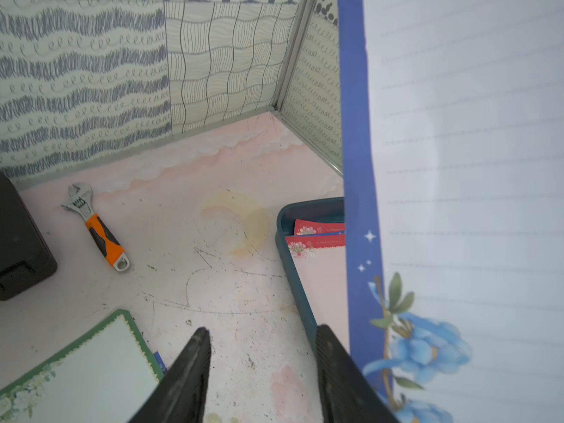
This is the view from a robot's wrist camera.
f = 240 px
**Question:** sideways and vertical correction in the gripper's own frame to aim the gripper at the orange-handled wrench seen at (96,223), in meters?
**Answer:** The alignment correction needed for the orange-handled wrench seen at (96,223) in the gripper frame is 0.290 m left and 0.124 m down.

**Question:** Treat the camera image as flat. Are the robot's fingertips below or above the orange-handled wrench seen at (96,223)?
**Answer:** In the camera image, the robot's fingertips are below the orange-handled wrench seen at (96,223).

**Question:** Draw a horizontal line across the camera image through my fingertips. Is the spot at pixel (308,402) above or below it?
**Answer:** The spot at pixel (308,402) appears below the fingertips in the camera image.

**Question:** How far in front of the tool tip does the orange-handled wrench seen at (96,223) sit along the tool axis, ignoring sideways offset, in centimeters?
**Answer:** Counting only the direction the gripper points, the orange-handled wrench seen at (96,223) is ahead of the jaw tips by 29.4 cm.

